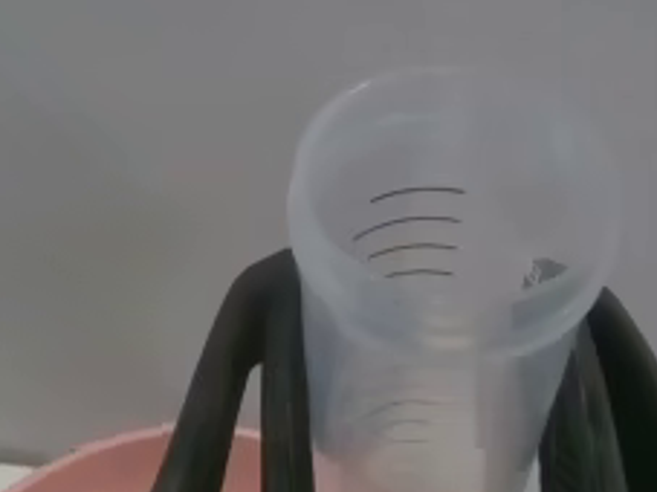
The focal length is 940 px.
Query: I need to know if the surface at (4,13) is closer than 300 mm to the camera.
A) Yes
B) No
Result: A
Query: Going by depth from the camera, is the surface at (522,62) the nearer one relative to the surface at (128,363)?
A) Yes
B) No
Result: A
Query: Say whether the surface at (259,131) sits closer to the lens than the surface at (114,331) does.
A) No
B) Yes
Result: B
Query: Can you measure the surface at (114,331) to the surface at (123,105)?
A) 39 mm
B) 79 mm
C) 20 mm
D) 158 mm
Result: B
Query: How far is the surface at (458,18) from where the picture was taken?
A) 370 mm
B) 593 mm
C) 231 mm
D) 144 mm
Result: C
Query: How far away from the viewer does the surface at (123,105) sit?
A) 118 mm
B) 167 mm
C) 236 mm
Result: C
